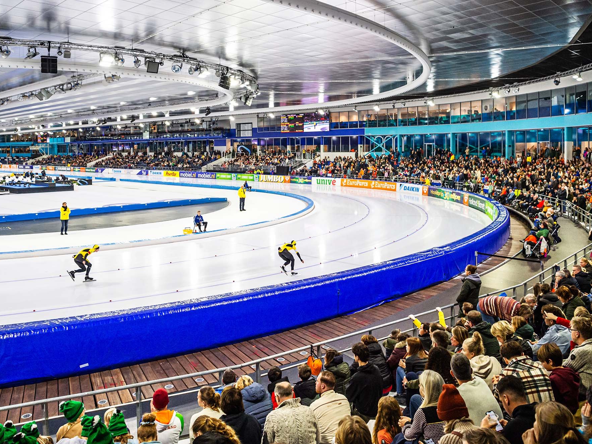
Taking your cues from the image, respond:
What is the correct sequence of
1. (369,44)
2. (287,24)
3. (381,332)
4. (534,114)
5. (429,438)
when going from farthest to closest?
(534,114) → (369,44) → (287,24) → (381,332) → (429,438)

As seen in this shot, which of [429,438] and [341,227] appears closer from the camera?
[429,438]

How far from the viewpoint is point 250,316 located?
325 inches

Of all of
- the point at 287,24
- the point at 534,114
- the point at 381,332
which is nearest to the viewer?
the point at 381,332

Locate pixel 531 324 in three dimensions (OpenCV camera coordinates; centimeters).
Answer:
(284, 124, 596)

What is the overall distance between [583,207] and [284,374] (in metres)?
14.9

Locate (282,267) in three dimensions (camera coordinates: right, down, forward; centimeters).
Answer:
(-34, 114, 1232)

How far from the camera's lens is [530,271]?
1159 cm

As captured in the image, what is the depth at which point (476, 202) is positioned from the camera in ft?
81.8

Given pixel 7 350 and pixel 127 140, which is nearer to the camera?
pixel 7 350

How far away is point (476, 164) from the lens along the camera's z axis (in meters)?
33.3

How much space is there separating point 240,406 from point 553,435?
1.98 m

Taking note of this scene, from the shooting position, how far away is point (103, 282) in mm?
11680

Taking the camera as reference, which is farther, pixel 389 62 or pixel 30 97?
pixel 30 97

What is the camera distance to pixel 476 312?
5414 millimetres

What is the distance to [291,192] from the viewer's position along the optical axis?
119ft

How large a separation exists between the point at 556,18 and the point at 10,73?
21.3 m

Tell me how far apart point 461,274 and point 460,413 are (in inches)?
368

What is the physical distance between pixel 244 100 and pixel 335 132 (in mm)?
24770

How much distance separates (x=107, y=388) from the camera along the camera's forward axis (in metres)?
5.90

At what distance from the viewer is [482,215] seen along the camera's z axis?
22.6 meters

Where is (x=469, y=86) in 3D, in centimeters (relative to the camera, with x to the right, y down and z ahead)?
(1139, -894, 3241)

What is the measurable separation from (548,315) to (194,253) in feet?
36.7
